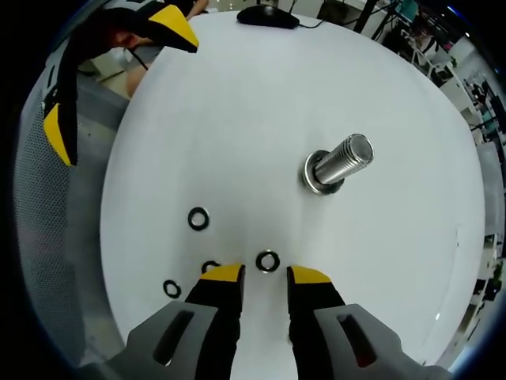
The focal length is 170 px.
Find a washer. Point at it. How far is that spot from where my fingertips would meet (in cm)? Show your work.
Where the fingertips would meet: at (263, 270), depth ≈ 12.5 cm
Washer: at (267, 260), depth ≈ 12.7 cm
Forward = object depth − fingertip depth = 12.7 − 12.5 = 0.2 cm
Right of the fingertips ≈ 0.3 cm
Down from the fingertips ≈ -0.9 cm
Distance = √(forward² + right² + down²) = √(0.2² + 0.3² + (-0.9)²) = 1.0 cm
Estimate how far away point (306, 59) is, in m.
0.165
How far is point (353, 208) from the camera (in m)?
0.136
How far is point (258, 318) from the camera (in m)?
0.118
